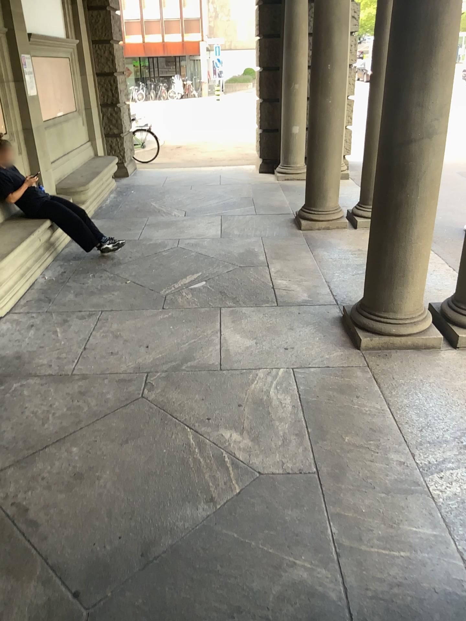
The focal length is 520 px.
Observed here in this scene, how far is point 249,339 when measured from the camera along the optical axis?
388cm

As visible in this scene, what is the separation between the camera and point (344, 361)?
3.56m

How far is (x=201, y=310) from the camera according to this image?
14.3 feet

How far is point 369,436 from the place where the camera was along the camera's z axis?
2.83m

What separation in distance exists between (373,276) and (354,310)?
0.98 ft

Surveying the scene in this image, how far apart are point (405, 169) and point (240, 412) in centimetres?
184

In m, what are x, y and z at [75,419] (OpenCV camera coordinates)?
(-0.91, 0.68, 3.02)

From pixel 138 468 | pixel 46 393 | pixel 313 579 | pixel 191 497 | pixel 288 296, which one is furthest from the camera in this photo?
pixel 288 296

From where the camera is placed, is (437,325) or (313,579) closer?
(313,579)

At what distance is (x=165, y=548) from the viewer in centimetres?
220

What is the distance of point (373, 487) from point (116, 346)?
2.10m

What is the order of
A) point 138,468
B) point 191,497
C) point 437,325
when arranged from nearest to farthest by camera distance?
point 191,497, point 138,468, point 437,325

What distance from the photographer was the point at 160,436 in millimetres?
2869

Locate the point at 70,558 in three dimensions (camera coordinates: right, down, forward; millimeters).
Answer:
(-676, 1064, 2166)

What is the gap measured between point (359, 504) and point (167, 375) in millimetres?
1521

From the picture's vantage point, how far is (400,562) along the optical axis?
212cm

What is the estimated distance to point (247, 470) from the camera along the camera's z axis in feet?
8.59

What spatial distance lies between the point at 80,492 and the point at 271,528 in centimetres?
94

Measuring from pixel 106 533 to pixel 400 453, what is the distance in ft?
4.94

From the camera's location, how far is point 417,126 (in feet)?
10.4

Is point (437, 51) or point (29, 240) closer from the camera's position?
point (437, 51)

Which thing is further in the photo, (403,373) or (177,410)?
(403,373)

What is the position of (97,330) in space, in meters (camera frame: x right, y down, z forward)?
(-1.06, 0.21, 4.06)
